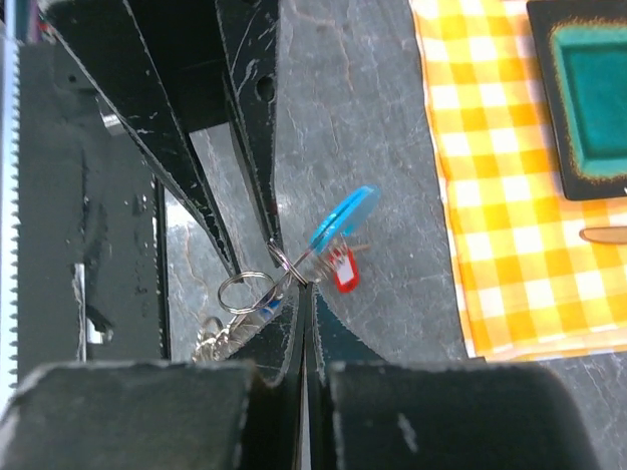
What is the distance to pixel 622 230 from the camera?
1.240ft

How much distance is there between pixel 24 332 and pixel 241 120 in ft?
0.966

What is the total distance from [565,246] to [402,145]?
0.595ft

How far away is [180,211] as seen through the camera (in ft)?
1.140

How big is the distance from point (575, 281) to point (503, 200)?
10.0 centimetres

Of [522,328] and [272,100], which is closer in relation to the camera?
[272,100]

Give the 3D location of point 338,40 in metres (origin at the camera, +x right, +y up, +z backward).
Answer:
(0.025, 0.194, -0.391)

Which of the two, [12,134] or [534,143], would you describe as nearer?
[12,134]

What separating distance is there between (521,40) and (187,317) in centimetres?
42.8

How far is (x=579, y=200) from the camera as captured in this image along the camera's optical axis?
35.9cm

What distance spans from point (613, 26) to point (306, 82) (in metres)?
0.323

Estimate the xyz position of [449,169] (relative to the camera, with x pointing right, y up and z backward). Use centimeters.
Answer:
(12.8, 6.1, -37.0)

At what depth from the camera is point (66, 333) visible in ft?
1.042

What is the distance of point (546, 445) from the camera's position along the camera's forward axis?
3.0 cm

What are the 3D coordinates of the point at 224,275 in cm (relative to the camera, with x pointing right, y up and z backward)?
(-7.8, -3.5, -34.1)

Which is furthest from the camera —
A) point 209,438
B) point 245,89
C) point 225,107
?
point 225,107

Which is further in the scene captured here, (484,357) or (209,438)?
(484,357)

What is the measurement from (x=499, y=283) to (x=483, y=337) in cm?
5.2

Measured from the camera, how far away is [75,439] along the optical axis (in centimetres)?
3.0

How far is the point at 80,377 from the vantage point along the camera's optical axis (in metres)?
0.033

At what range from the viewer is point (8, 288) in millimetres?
320

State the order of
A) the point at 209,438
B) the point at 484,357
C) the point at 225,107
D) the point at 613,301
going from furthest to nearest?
the point at 613,301 → the point at 484,357 → the point at 225,107 → the point at 209,438

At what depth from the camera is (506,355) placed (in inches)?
13.36
